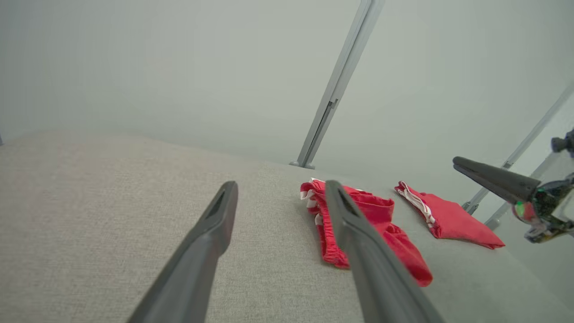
**Question:** Camera-to-point at (525, 87) range?
**Answer:** 86.6cm.

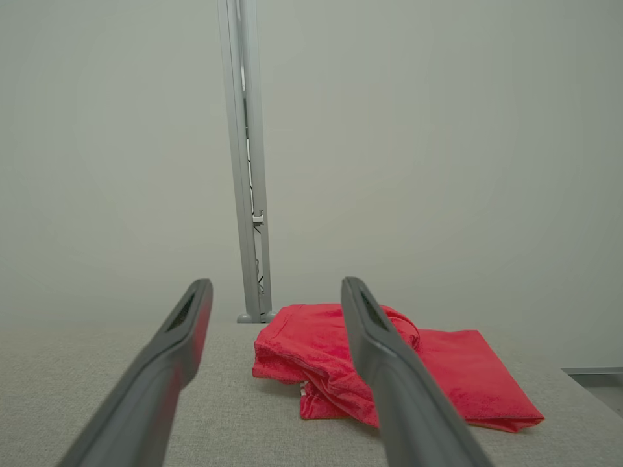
**Question:** Camera-to-point at (300, 284) range?
**Answer:** 79.7cm.

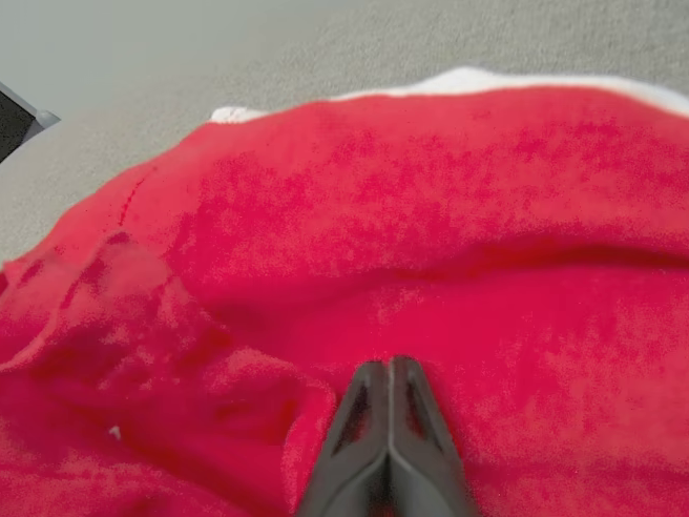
**Question:** Camera-to-point at (416, 42) range?
**Answer:** 21.8cm.

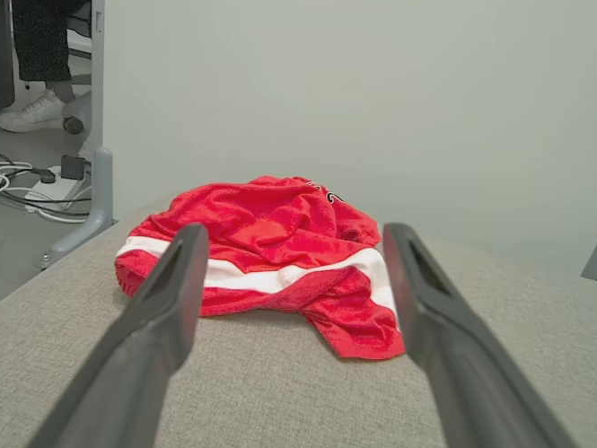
**Question:** Camera-to-point at (421, 113) range?
**Answer:** 74.8cm.

